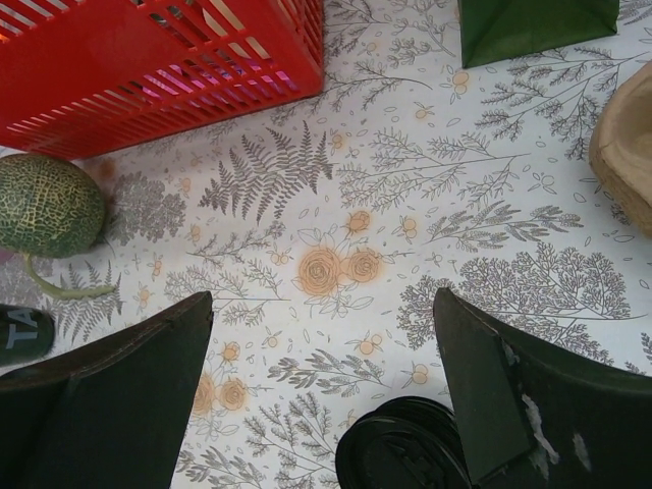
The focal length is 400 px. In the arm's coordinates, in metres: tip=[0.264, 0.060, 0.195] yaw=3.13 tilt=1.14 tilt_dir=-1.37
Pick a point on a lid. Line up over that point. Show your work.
Lid: pixel (402, 448)
Spot straight below the gripper: (422, 320)
Error right in the image ≈ -0.007 m
Error up in the image ≈ -0.083 m
Image right, in the arm's axes = (cos(yaw), sin(yaw)) = (cos(3.13), sin(3.13)) = (-1.000, 0.012)
Image up, in the arm's axes = (-sin(yaw), cos(yaw)) = (-0.012, -1.000)
Move = error right × image right + error up × image up = -0.007 × (-1.000, 0.012) + (-0.083) × (-0.012, -1.000) = (0.008, 0.083) m
New position = tip + move = (0.264, 0.060) + (0.008, 0.083) = (0.272, 0.143) m
Length of the move = √(0.008² + 0.083²) = 0.083 m
Lined up before moving (within 0.02 m)? 0.083 ≥ 0.02, so no
